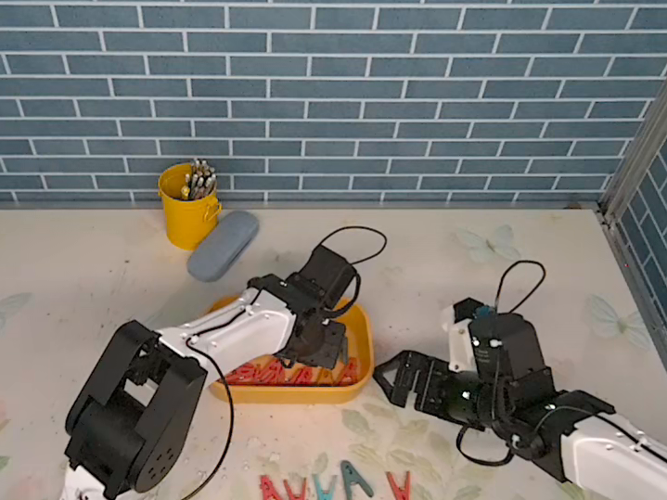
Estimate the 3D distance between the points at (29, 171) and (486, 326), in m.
0.850
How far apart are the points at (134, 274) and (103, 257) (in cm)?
7.3
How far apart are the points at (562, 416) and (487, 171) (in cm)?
67.6
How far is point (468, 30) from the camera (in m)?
1.003
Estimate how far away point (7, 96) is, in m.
1.088
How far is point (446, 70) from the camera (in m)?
1.052
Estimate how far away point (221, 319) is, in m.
0.681
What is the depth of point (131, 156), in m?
1.187
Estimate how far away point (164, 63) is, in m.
1.046
